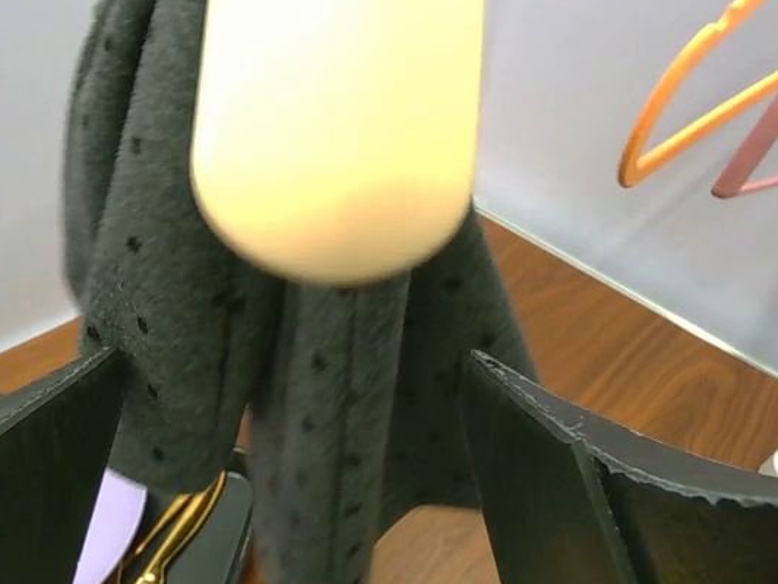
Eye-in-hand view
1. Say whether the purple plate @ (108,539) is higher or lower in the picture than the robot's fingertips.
lower
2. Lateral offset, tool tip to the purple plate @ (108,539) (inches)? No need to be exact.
left: 6
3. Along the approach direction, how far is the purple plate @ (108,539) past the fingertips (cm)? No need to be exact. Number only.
6
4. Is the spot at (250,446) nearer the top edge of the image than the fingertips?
no
